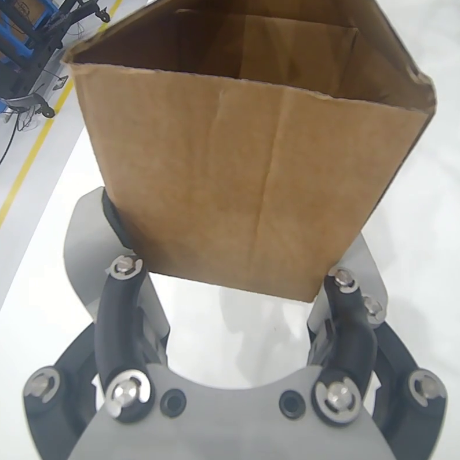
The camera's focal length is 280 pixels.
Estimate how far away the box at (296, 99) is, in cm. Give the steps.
Physical size ~ 7.9 cm
Edges: (79, 99), (434, 99)
Size in the image = 434 - 79 = 355 px
Depth = focal length * physical size / size in the image = 280 * 7.9 / 355 = 6.2 cm
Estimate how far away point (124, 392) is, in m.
0.06
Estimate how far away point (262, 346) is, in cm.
18.7
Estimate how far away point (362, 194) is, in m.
0.07
